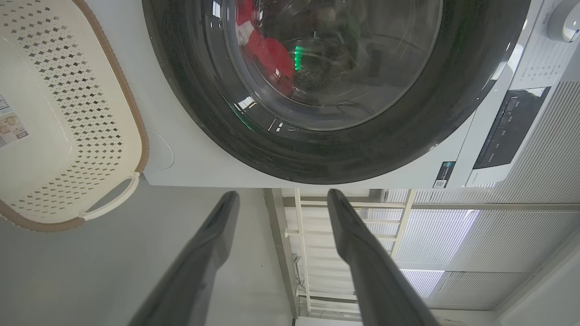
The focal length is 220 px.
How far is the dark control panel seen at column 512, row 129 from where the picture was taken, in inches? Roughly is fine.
14
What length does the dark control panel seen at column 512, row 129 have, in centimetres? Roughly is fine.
14
